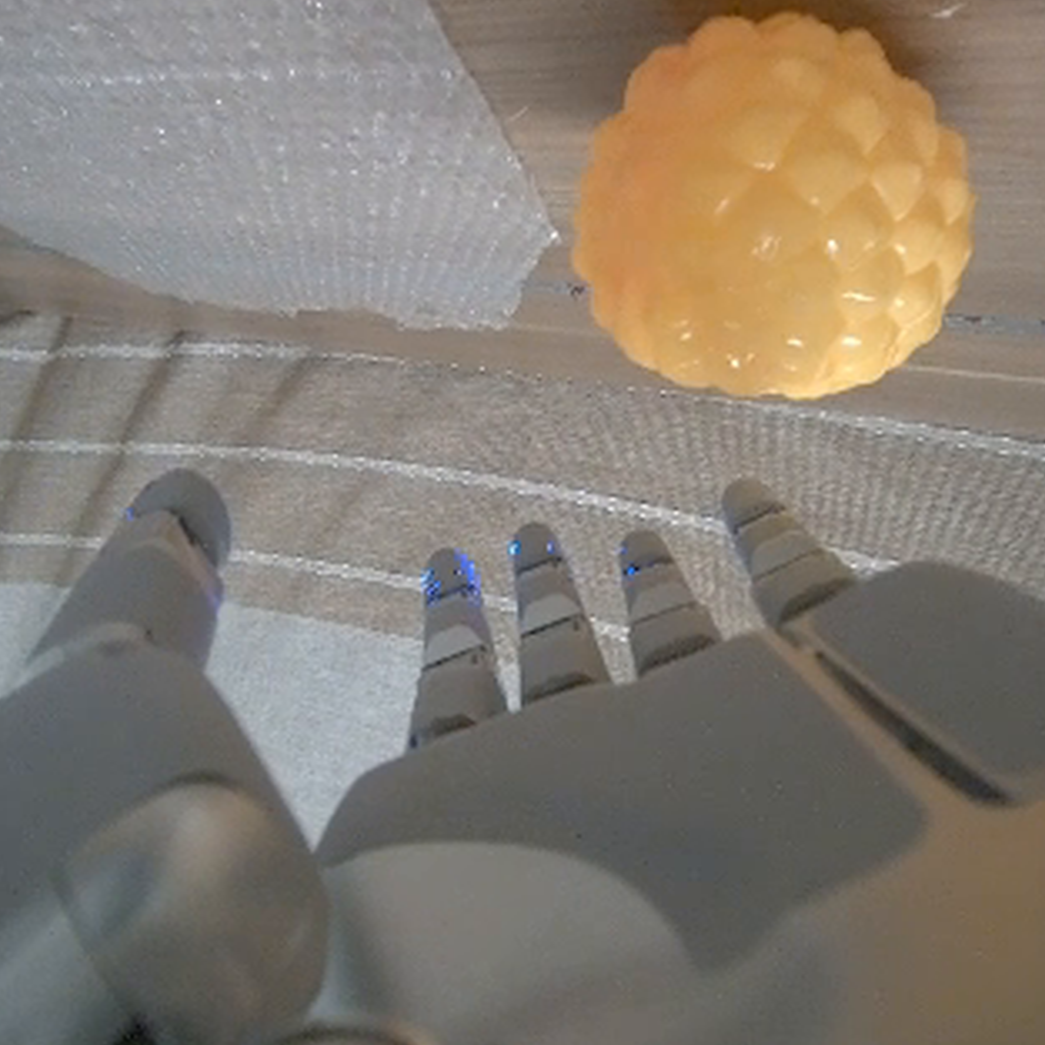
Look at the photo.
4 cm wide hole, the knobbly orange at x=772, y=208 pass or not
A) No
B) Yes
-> A
